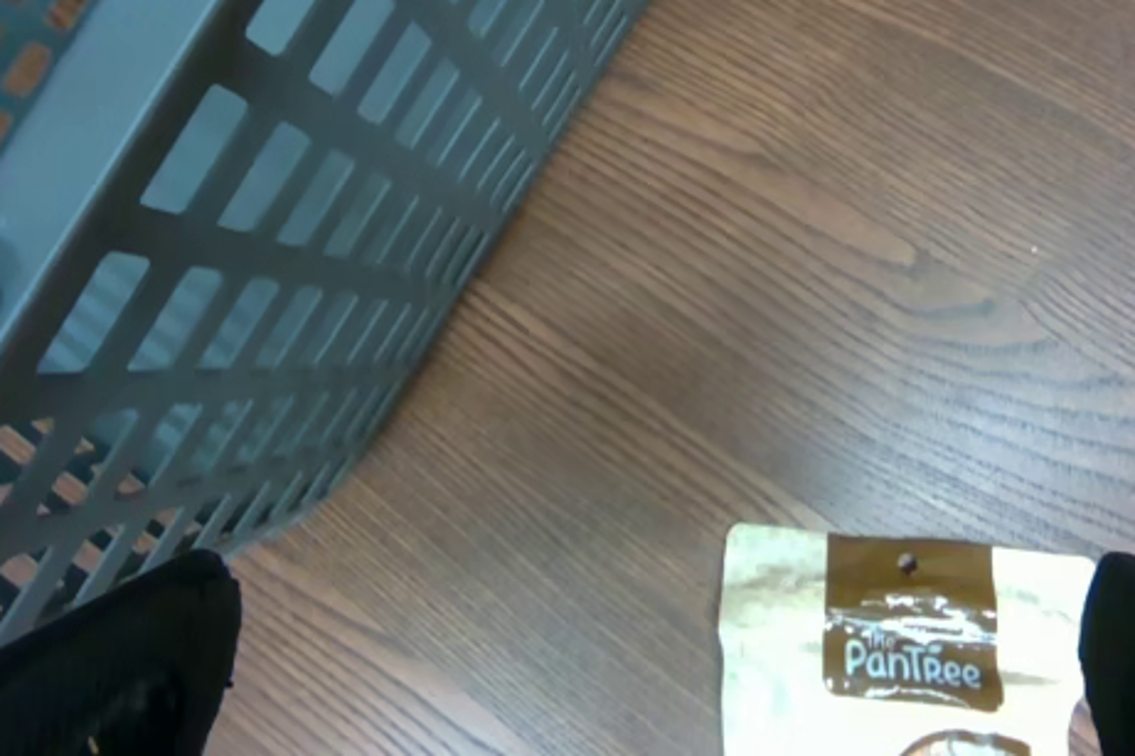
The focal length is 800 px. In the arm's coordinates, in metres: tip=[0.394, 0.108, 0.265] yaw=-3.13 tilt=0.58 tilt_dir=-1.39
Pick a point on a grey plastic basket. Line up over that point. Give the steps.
Grey plastic basket: pixel (272, 57)
Going straight down, the gripper lands at: (714, 455)
Error right in the picture ≈ -0.079 m
Error up in the picture ≈ 0.089 m
Picture right, in the arm's axes = (cos(yaw), sin(yaw)) = (cos(-3.13), sin(-3.13)) = (-1.000, -0.012)
Picture up, in the arm's axes = (-sin(yaw), cos(yaw)) = (0.012, -1.000)
Move = error right · picture right + error up · picture up = -0.079 · (-1.000, -0.012) + 0.089 · (0.012, -1.000) = (0.080, -0.088) m
Target = tip + move = (0.394, 0.108) + (0.080, -0.088) = (0.474, 0.020) m
Distance to move = √(0.080² + (-0.088)²) = 0.119 m
Lined up before moving (within 0.02 m)? 0.119 ≥ 0.02, so no
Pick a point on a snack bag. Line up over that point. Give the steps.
Snack bag: pixel (902, 641)
Going straight down, the gripper lands at: (714, 455)
Error right in the picture ≈ 0.079 m
Error up in the picture ≈ -0.076 m
Picture right, in the arm's axes = (cos(yaw), sin(yaw)) = (cos(-3.13), sin(-3.13)) = (-1.000, -0.012)
Picture up, in the arm's axes = (-sin(yaw), cos(yaw)) = (0.012, -1.000)
Move = error right · picture right + error up · picture up = 0.079 · (-1.000, -0.012) + (-0.076) · (0.012, -1.000) = (-0.080, 0.075) m
Target = tip + move = (0.394, 0.108) + (-0.080, 0.075) = (0.314, 0.183) m
Distance to move = √((-0.080)² + 0.075²) = 0.110 m
Lined up before moving (within 0.02 m)? 0.110 ≥ 0.02, so no
